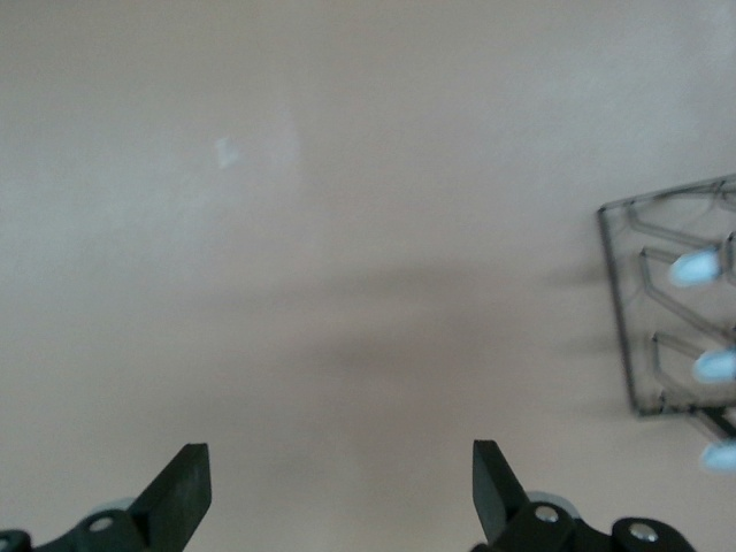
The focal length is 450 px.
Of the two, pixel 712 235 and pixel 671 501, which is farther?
pixel 671 501

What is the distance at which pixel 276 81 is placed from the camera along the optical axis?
1.606 feet

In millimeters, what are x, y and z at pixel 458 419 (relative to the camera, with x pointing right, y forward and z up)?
(101, 517, -161)

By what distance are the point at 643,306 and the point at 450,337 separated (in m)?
0.198

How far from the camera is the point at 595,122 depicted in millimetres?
426

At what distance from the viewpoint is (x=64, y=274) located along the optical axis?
0.609 m

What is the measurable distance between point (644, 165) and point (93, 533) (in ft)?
1.599

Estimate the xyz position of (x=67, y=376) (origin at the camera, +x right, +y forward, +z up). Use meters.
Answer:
(-0.444, 0.644, -0.140)

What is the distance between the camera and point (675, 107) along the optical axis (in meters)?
0.408

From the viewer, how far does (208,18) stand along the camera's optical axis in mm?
493

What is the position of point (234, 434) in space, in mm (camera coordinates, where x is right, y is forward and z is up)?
(-184, 595, -205)

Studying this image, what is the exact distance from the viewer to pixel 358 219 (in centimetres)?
49.8

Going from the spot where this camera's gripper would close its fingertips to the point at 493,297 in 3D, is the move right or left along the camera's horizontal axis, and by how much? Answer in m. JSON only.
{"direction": "right", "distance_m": 0.142}

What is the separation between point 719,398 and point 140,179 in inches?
27.29

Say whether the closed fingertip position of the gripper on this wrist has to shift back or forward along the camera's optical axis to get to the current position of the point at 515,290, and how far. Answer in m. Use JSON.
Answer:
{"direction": "forward", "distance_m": 0.310}

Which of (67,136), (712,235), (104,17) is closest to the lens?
(712,235)

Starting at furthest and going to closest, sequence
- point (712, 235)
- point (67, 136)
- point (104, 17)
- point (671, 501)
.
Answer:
point (67, 136) > point (104, 17) > point (671, 501) > point (712, 235)

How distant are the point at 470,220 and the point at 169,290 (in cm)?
38.8

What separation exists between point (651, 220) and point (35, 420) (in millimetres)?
870

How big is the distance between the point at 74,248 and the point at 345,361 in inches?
15.78

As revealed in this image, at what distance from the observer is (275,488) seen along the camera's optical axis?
59.7 cm

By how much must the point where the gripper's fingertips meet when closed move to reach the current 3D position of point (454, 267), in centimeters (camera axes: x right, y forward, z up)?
(10.1, 32.0, 7.7)

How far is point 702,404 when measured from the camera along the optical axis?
1.483 ft

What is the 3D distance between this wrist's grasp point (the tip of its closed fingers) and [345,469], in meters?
0.439

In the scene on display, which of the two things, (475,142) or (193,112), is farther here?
(193,112)

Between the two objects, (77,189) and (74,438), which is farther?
(74,438)

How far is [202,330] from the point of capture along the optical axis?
0.575m
